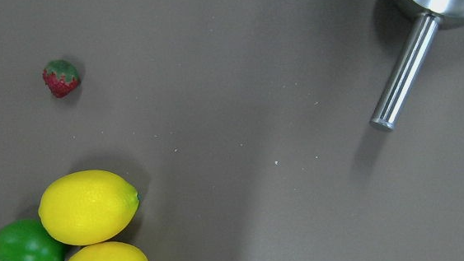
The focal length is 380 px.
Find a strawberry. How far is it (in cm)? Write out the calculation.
Position in the image: (60, 76)
Edge pixels: (51, 62), (70, 90)
Apparent size = √((70 − 51)² + (90 − 62)²) = 34 px
Real size ≈ 3.1 cm
Depth = focal length × real size / apparent size = 380 × 3.1 / 34 = 34.6 cm
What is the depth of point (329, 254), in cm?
35.1
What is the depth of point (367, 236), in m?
0.345
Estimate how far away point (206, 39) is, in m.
0.363
